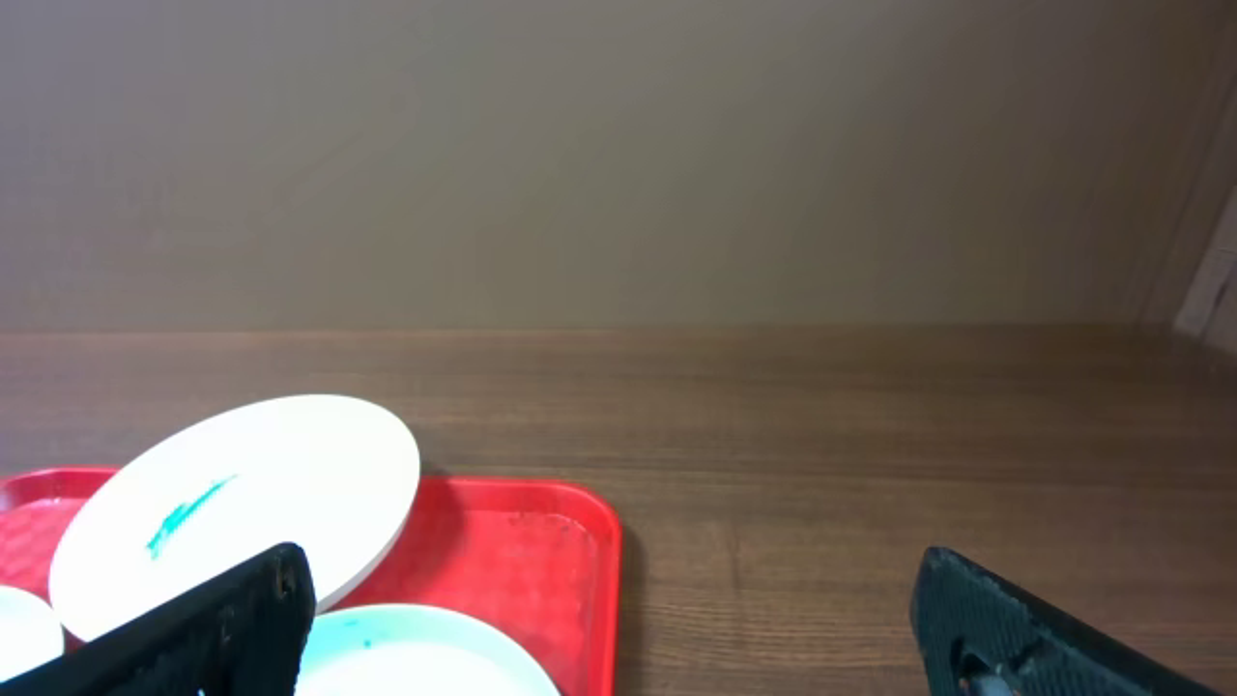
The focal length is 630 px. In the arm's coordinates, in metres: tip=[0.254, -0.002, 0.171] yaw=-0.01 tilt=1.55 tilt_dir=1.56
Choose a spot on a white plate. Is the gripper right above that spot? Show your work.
White plate: at (294, 470)
Where the gripper would land: below the image
Error right in the image ≈ -0.207 m
Error up in the image ≈ 0.253 m
Image right, in the arm's axes = (cos(yaw), sin(yaw)) = (cos(-0.01), sin(-0.01)) = (1.000, -0.010)
Image up, in the arm's axes = (-sin(yaw), cos(yaw)) = (0.010, 1.000)
Move = error right × image right + error up × image up = -0.207 × (1.000, -0.010) + 0.253 × (0.010, 1.000) = (-0.204, 0.255) m
Goal = tip + move = (0.254, -0.002) + (-0.204, 0.255) = (0.050, 0.253) m
Distance to move = √((-0.204)² + 0.255²) = 0.327 m
Lined up (within 0.02 m)? 0.327 ≥ 0.02, so no
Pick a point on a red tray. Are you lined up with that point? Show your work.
Red tray: at (505, 557)
Where the gripper would land: below the image
Error right in the image ≈ -0.063 m
Error up in the image ≈ 0.193 m
Image right, in the arm's axes = (cos(yaw), sin(yaw)) = (cos(-0.01), sin(-0.01)) = (1.000, -0.010)
Image up, in the arm's axes = (-sin(yaw), cos(yaw)) = (0.010, 1.000)
Move = error right × image right + error up × image up = -0.063 × (1.000, -0.010) + 0.193 × (0.010, 1.000) = (-0.061, 0.194) m
Goal = tip + move = (0.254, -0.002) + (-0.061, 0.194) = (0.193, 0.192) m
Distance to move = √((-0.061)² + 0.194²) = 0.203 m
Lined up (within 0.02 m)? 0.203 ≥ 0.02, so no
